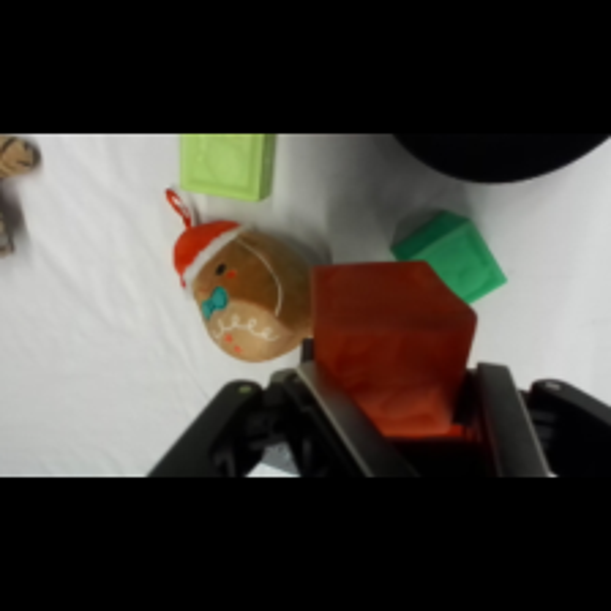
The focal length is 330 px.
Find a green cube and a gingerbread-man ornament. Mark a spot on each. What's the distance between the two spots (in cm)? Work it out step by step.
Green cube: at (454, 255), depth ≈ 23.3 cm
Gingerbread-man ornament: at (238, 293), depth ≈ 22.2 cm
Offset across the image ≈ 15.2 cm
Depth offset = 23.3 - 22.2 = 1.1 cm
Distance = sqrt(offset across the image^2 + depth offset^2) = sqrt(15.2^2 + 1.1^2) = 15.2 cm
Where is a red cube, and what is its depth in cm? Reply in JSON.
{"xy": [394, 347], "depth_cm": 11.2}
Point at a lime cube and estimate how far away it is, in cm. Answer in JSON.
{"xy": [227, 165], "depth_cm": 22.2}
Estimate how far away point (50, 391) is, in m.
0.362
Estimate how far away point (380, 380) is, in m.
0.118
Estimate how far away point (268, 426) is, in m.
0.106
